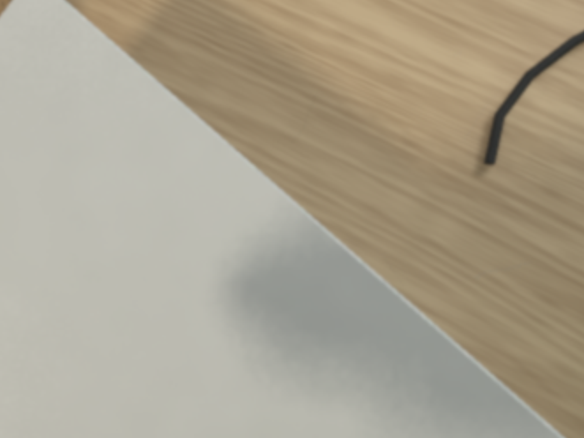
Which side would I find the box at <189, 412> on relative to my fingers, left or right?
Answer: left
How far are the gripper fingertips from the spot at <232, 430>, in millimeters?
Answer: 60
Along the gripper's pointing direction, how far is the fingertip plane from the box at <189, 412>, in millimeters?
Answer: 49
